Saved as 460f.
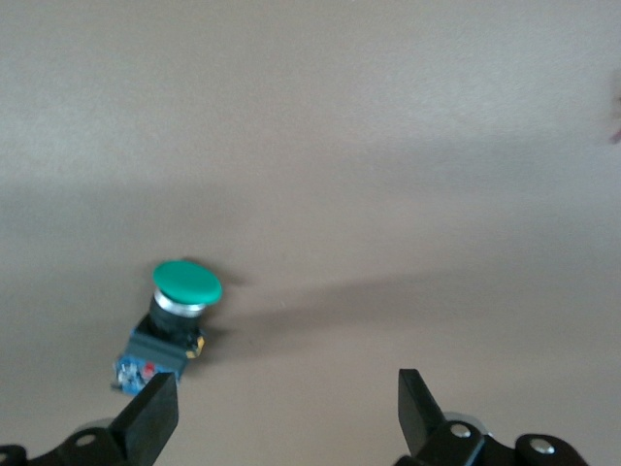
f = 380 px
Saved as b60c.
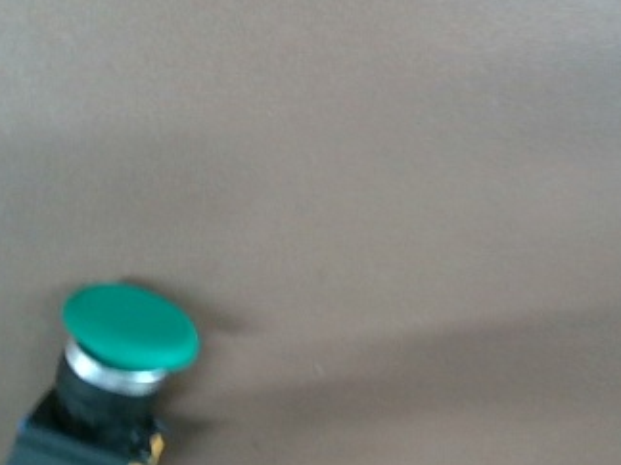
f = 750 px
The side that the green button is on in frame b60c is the left.
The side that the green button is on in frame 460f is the left.
